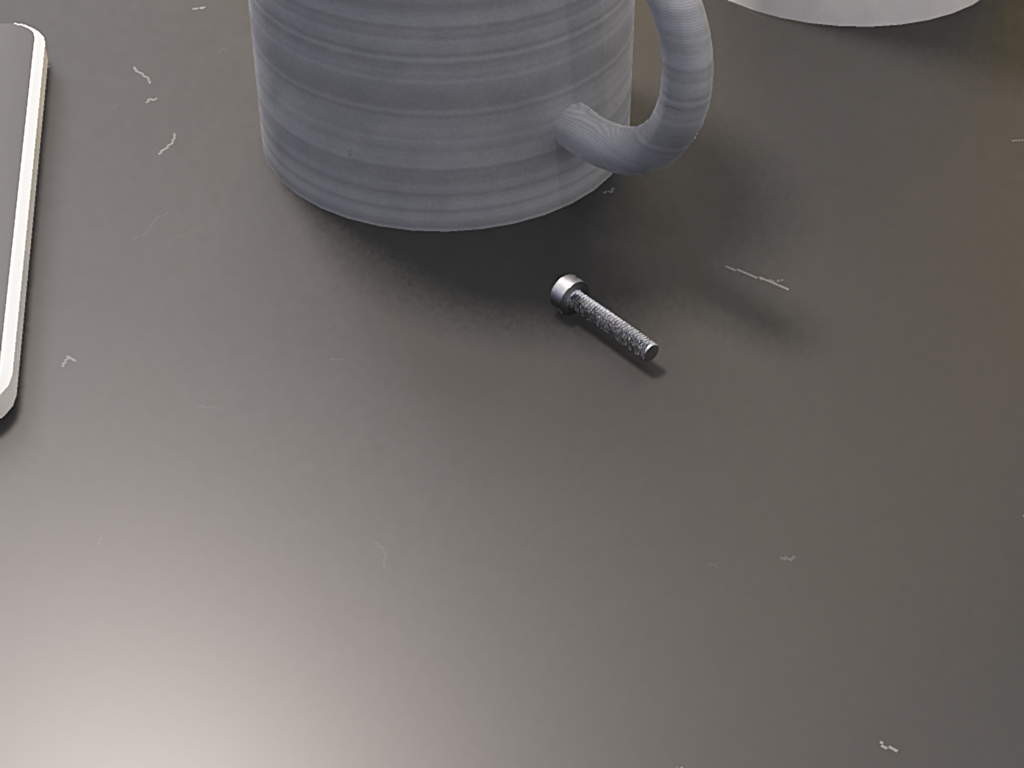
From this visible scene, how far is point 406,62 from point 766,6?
5.35 inches

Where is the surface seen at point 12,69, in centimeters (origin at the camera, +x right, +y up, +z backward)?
(-11.7, 7.4, -44.1)

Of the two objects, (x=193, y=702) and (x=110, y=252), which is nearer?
(x=193, y=702)

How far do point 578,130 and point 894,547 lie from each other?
11.7 centimetres

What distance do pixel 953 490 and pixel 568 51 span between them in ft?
0.40

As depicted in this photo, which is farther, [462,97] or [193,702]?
[462,97]

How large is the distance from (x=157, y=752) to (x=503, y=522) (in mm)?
74

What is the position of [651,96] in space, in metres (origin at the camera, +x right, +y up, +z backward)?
(0.033, 0.068, -0.447)

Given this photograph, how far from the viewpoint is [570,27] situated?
383 millimetres

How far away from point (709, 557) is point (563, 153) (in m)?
0.11

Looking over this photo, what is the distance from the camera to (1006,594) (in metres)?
0.32

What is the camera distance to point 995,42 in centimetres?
46.7

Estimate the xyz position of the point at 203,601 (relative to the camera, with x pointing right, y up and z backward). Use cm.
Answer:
(-5.2, -3.7, -31.6)

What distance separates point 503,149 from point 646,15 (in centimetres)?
10.4

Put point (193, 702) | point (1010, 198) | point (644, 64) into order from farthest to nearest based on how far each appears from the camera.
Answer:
point (644, 64) > point (1010, 198) > point (193, 702)

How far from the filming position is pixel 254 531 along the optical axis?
1.081 ft

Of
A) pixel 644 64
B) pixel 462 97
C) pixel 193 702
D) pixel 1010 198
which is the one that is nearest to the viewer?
pixel 193 702

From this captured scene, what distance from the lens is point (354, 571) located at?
0.32 m

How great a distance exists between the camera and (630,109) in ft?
1.45

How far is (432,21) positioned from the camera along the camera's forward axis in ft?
1.22

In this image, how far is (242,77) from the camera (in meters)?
0.46

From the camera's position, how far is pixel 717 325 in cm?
37.6

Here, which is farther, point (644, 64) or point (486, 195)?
point (644, 64)
